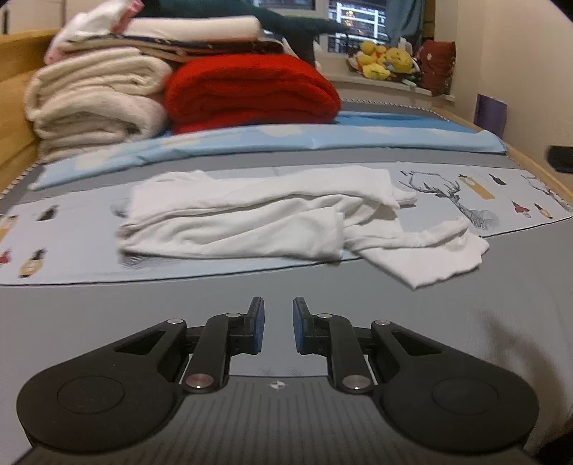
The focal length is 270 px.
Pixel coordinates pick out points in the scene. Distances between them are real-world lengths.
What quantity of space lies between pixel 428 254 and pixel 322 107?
0.658 m

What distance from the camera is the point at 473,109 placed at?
3.818 ft

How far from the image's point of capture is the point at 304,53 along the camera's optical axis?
874mm

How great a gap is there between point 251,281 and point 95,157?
2.278 ft

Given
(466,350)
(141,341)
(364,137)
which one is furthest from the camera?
(364,137)

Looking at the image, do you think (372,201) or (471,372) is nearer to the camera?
(471,372)

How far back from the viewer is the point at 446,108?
132.0cm

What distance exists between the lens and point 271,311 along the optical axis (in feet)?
0.967

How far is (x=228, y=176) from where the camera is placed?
56.2cm

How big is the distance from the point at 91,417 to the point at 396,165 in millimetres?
719

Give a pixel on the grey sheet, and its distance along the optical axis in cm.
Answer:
(465, 339), 24.7 cm

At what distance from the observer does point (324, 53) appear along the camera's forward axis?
1.816 metres

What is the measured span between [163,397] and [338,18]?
2490mm

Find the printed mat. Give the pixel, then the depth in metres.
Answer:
(72, 250), 0.364 metres

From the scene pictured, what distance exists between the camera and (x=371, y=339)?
0.291 feet

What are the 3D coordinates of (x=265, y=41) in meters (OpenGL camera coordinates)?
(-0.052, 0.684, -0.742)

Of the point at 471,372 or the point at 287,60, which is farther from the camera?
the point at 287,60

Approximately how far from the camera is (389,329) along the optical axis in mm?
89

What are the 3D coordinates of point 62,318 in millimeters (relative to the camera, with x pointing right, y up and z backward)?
(-295, -108, -260)
